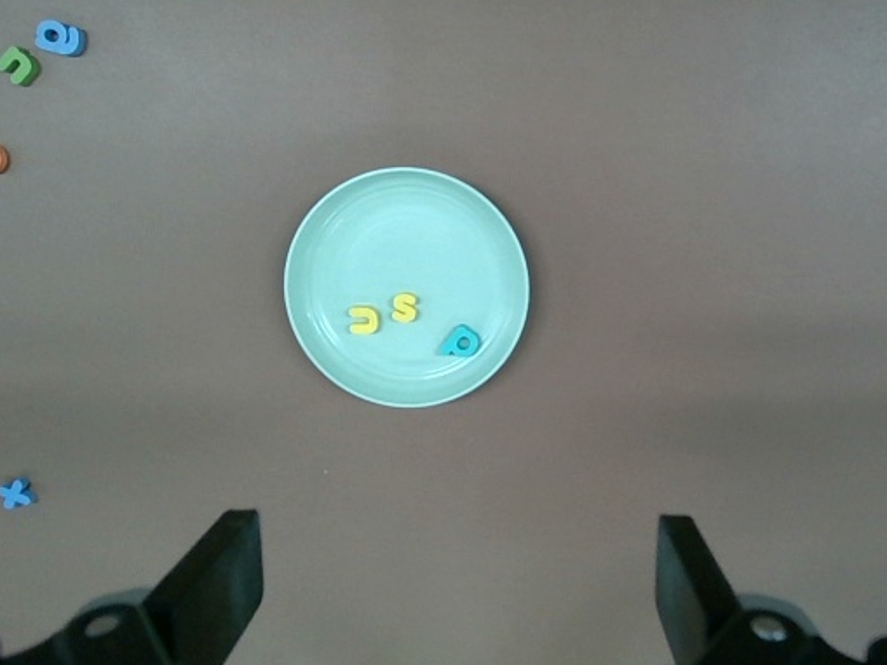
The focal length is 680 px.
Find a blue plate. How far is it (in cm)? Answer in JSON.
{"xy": [394, 234], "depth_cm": 56.0}
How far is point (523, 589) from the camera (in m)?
0.623
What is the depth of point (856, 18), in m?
0.536
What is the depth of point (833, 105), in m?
0.548
